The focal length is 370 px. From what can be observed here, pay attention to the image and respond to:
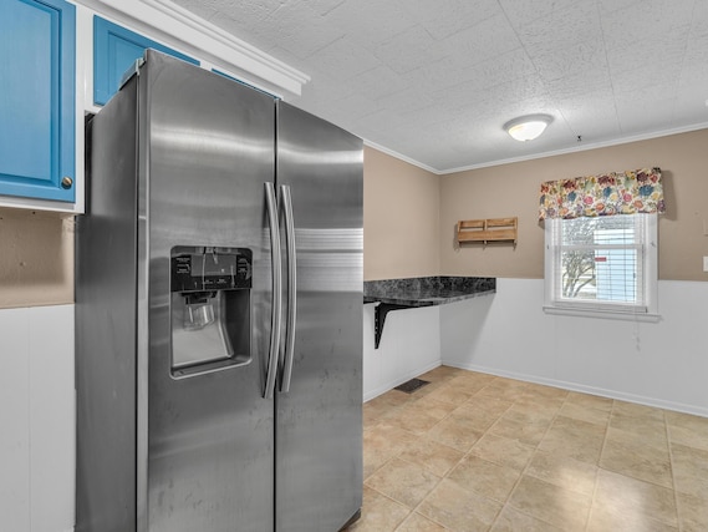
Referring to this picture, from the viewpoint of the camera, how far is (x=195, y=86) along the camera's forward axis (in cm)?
110

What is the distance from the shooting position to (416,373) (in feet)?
13.1

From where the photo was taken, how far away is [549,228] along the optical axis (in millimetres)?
3654

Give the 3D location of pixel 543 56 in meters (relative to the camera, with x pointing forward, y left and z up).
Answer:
(1.99, -1.02, 1.13)

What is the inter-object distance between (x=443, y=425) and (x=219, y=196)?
2470 millimetres

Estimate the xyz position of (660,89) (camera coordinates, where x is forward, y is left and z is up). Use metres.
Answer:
(2.37, -1.96, 1.13)

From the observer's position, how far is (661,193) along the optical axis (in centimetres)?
308

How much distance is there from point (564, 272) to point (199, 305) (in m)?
3.52

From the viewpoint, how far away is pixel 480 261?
4.13 metres

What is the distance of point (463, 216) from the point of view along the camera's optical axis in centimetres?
426

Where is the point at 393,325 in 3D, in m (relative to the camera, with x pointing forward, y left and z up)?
(3.68, -0.40, -0.60)

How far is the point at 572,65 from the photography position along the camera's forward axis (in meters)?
2.08

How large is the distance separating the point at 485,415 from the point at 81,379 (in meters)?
2.76

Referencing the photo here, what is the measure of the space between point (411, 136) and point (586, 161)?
1.71 meters

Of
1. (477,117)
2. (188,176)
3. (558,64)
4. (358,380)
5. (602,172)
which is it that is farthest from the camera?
(602,172)

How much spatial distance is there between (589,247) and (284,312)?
3.30 meters

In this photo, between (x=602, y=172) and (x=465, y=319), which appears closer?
(x=602, y=172)

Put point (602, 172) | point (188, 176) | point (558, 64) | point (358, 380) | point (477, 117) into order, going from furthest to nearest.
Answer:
point (602, 172) > point (477, 117) > point (558, 64) > point (358, 380) > point (188, 176)

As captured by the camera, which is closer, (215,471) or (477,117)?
(215,471)

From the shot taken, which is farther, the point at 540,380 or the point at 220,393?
the point at 540,380

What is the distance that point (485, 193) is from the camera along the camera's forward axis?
408 cm

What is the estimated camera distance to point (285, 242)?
132cm

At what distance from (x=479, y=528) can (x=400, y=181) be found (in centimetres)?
297
